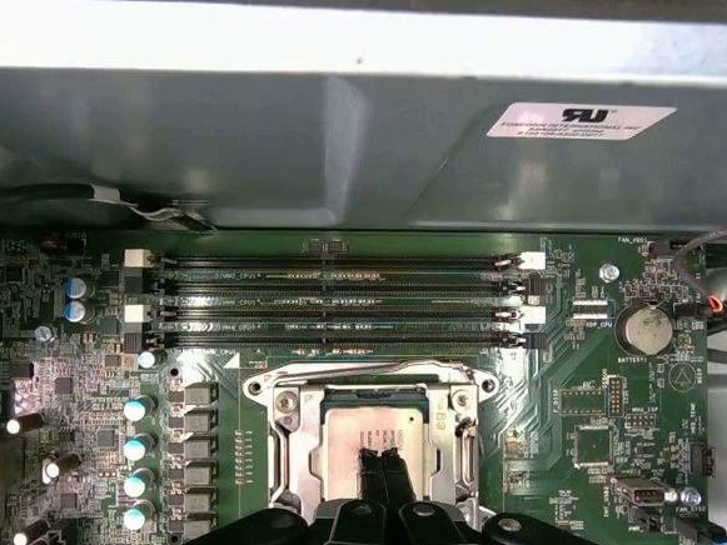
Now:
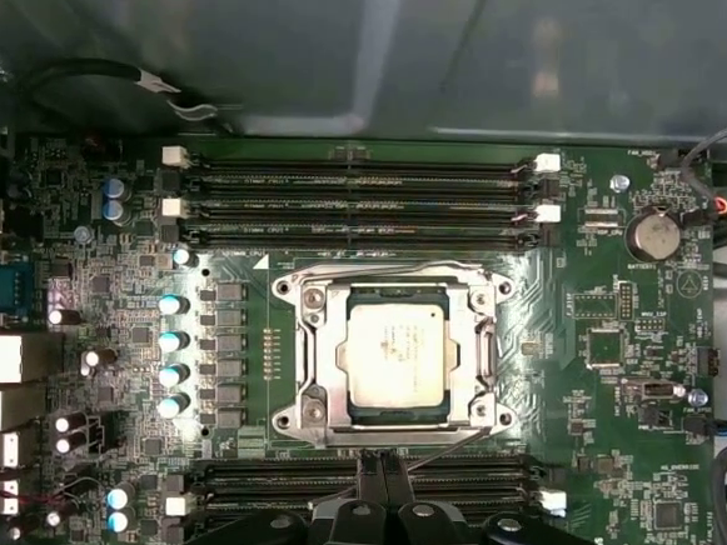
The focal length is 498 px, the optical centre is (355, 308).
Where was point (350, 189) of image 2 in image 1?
[325, 285]
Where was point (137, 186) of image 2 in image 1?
[101, 282]
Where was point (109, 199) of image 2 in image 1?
[71, 299]
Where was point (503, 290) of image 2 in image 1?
[486, 388]
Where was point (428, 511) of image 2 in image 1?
on the gripper
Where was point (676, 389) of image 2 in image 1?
[667, 495]
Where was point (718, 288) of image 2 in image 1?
[713, 374]
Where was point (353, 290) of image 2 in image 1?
[328, 392]
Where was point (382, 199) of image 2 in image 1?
[359, 294]
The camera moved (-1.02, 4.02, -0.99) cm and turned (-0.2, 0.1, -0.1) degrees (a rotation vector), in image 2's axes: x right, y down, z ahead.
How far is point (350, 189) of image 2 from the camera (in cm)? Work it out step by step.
Same point in image 1: (325, 285)
Lens distortion: small
Without the rotation = (325, 285) rotated by (0.2, -0.1, 0.1) degrees = (324, 283)
Parallax in y = 283 - 189 = 94 px
Pixels from centre = 283 - 308 = -25 px
Depth = (focal length × move down - pixels from centre × move ahead) / parallax = (498 × 4.02 - (-25) × (-0.99)) / 94 = (2001.96 - 24.75) / 94 = 1977.21 / 94 = 21.0 cm
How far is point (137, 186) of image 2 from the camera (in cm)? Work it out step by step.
Same point in image 1: (101, 282)
Lens distortion: small
Without the rotation = (101, 282) rotated by (0.2, -0.1, 0.1) degrees = (100, 280)
Parallax in y = 280 - 186 = 94 px
Pixels from centre = 280 - 308 = -28 px
Depth = (focal length × move down - pixels from centre × move ahead) / parallax = (498 × 4.02 - (-28) × (-0.99)) / 94 = (2001.96 - 27.72) / 94 = 1974.24 / 94 = 21.0 cm
